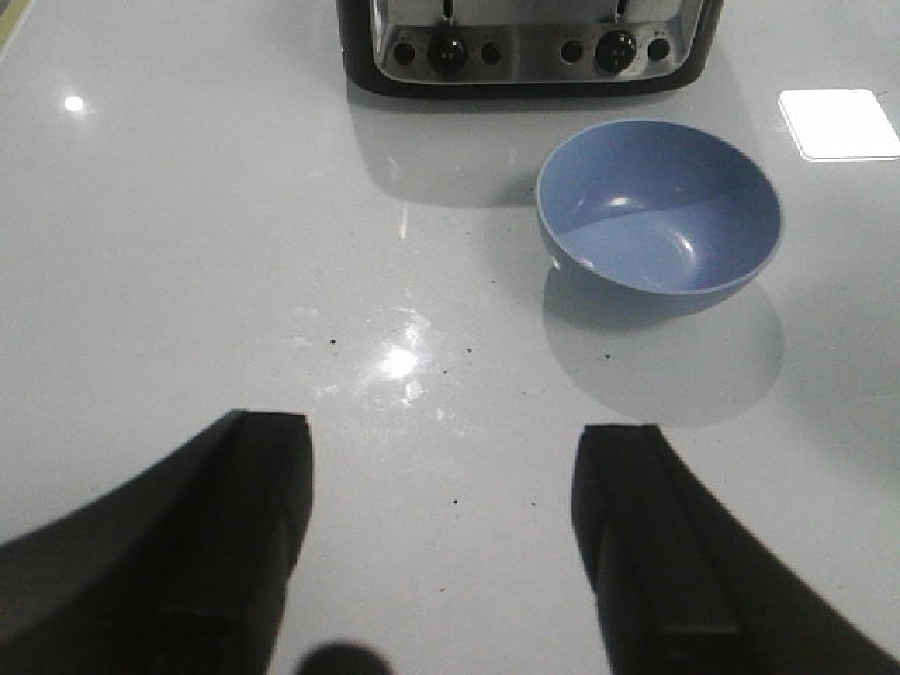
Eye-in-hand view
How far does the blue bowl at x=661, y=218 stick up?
57 mm.
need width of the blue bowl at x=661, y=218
131 mm.
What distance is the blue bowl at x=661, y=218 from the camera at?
443 mm.
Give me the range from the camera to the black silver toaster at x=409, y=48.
481 mm.
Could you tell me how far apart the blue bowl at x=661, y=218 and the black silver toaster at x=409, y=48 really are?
208 mm.
